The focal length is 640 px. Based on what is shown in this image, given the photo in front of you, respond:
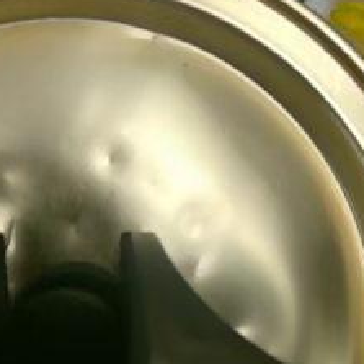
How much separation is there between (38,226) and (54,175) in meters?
0.012

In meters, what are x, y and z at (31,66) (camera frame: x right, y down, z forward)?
(-0.034, -0.026, 0.142)

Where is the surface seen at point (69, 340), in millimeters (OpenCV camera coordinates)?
(-20, 28, 117)

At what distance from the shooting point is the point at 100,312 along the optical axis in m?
0.118

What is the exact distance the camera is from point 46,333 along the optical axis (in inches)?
4.62

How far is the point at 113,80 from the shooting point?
0.143 m

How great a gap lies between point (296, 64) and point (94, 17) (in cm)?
4.6

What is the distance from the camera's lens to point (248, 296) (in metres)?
0.149

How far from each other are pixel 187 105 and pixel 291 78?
2.4cm

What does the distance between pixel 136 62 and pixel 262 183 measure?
0.129ft

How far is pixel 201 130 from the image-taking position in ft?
0.478

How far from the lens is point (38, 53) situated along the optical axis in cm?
14.2

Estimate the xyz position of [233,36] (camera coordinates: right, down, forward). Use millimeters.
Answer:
(11, -32, 139)

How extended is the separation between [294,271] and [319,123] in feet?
0.111

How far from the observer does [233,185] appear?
0.147 metres

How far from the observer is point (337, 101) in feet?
0.453

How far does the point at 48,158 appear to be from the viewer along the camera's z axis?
0.144 meters

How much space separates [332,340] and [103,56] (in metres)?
0.081
